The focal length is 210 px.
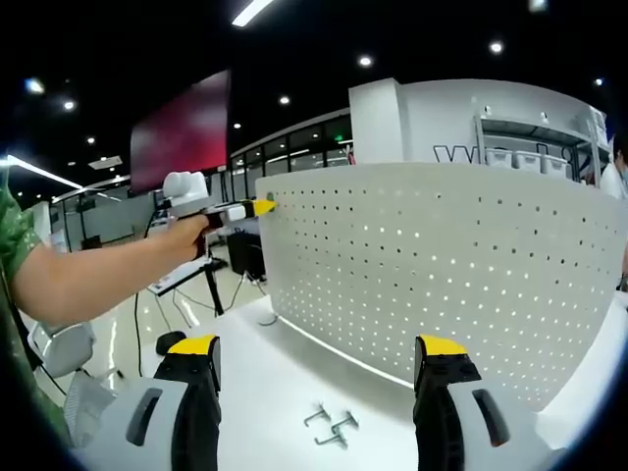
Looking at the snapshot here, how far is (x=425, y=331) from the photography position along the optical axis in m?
0.25

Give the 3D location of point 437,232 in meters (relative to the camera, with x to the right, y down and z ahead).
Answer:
(0.144, -0.012, 0.219)

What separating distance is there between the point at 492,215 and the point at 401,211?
0.383 feet

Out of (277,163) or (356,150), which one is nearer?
(356,150)

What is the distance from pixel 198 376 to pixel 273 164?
521.9 cm

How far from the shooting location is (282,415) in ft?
0.83

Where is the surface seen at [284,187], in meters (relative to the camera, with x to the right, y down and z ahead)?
(-0.066, -0.107, 0.395)

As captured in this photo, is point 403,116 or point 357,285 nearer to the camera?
point 357,285

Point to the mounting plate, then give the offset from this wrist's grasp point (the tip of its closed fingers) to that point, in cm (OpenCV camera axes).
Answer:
(443, 266), offset (14.4, -2.6, 9.4)

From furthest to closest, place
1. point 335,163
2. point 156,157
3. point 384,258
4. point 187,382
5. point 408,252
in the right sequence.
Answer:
point 335,163 → point 156,157 → point 384,258 → point 408,252 → point 187,382

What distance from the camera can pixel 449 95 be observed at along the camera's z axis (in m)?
1.71

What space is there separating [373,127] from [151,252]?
2751 millimetres

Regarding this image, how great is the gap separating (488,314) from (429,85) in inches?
117.77

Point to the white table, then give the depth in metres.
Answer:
[265, 382], 0.327 metres

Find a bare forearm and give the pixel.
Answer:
[88, 275]

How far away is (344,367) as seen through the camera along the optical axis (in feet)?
1.18

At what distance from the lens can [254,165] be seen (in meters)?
4.99

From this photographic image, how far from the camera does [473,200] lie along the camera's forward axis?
179 millimetres

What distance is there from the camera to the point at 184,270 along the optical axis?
62.2 centimetres

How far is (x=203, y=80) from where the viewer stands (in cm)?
45.3
